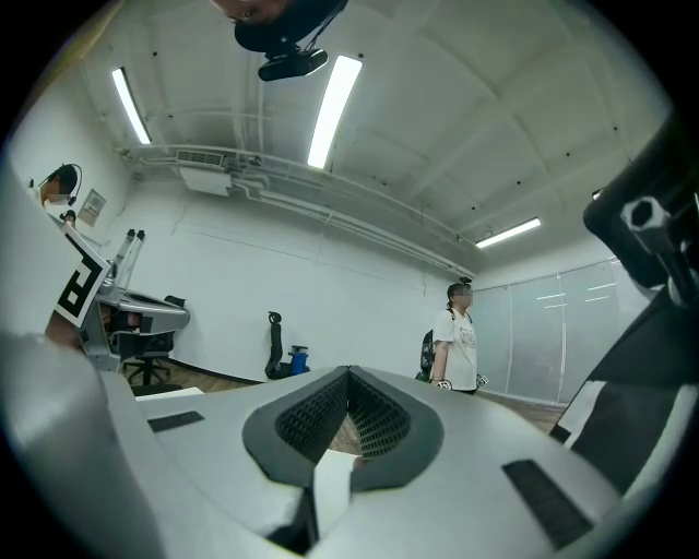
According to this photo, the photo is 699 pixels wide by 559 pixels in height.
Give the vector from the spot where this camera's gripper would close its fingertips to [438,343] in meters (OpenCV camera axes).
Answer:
(0.698, 0.405, 1.043)

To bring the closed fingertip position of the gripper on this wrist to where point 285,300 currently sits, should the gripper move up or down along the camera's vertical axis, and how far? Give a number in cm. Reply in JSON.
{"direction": "down", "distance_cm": 21.0}

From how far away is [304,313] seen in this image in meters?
2.618

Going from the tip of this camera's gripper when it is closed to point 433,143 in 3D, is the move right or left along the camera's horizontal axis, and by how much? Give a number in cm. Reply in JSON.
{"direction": "right", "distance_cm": 132.3}

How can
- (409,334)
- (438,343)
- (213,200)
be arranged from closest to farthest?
1. (438,343)
2. (213,200)
3. (409,334)

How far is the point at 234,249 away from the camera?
2341 mm

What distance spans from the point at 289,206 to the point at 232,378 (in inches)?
110.89

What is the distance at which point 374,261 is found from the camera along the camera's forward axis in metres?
3.341

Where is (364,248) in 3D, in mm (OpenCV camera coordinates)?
(298, -742, 3307)

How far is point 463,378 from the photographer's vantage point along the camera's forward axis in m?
1.003

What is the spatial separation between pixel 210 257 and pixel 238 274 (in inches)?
22.86

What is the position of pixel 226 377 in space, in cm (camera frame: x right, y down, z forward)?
(-189.9, 143.2, 198.2)

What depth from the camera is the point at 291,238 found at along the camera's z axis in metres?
2.756

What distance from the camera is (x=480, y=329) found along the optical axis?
3.540m

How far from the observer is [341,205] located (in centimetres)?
287.5

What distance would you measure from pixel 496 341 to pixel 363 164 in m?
4.802

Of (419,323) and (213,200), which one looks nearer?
(213,200)

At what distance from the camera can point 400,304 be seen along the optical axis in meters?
3.393

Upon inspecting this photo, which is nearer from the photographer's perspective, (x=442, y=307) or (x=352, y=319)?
(x=352, y=319)

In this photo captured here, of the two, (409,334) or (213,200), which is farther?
(409,334)

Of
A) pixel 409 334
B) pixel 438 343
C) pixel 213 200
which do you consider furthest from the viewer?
pixel 409 334

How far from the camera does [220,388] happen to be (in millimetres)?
1686

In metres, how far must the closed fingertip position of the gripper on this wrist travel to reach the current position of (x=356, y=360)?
2.997

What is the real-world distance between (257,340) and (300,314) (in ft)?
2.591

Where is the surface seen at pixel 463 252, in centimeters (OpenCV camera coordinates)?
(333.5, -93.4, 420.4)

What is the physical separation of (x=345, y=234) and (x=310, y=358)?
7.831ft

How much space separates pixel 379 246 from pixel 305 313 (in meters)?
2.078
